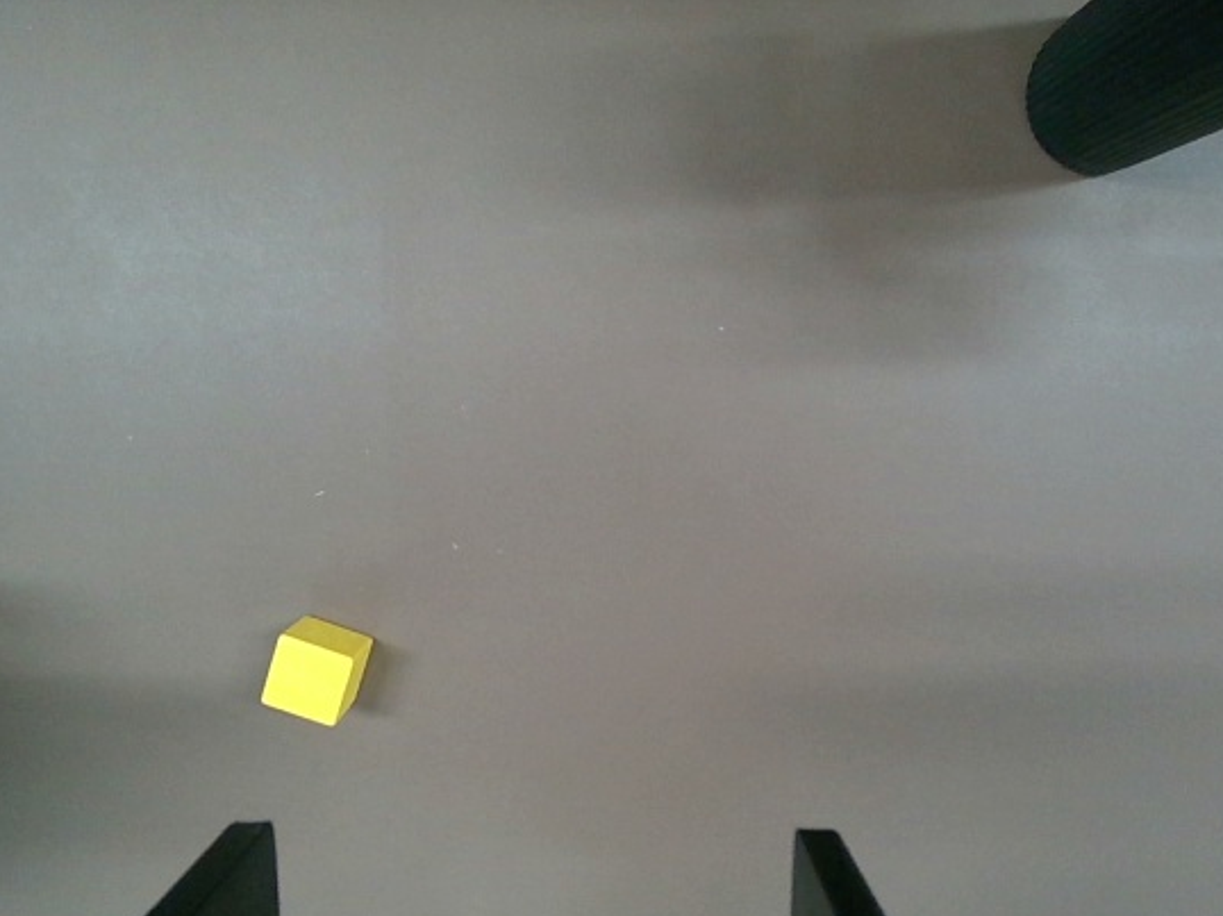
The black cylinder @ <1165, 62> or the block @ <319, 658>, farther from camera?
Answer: The block.
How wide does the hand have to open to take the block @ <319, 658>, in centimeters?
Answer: ~5.6 centimeters.
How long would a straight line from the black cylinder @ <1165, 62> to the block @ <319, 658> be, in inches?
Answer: ~21.7 inches.
